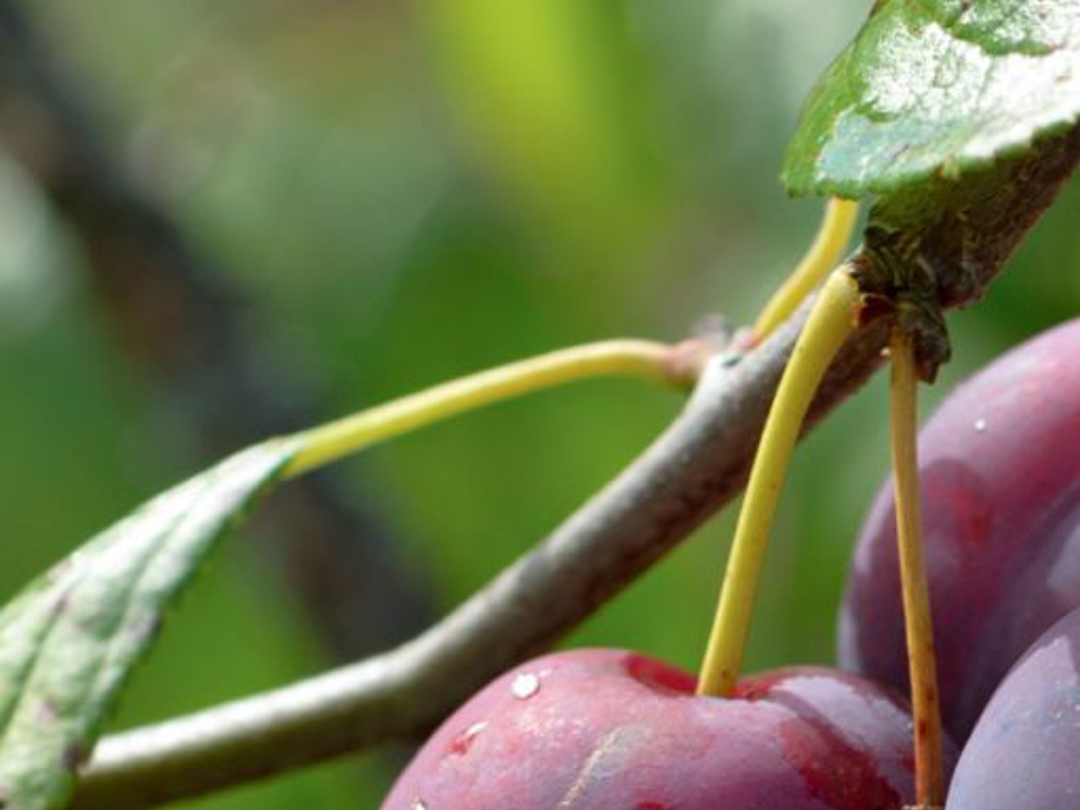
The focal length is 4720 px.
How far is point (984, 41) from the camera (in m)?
0.260
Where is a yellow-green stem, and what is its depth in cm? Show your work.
Pixel: (914, 574)
Edges: (897, 332), (931, 806)
Apparent size = sqrt((931 - 897)^2 + (806 - 332)^2) = 475 px
Actual size: about 2.7 cm
Distance from the camera = focal length * actual size / apparent size = 4720 * 2.7 / 475 = 26.8 cm
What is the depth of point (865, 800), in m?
0.270
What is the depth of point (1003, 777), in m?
0.255
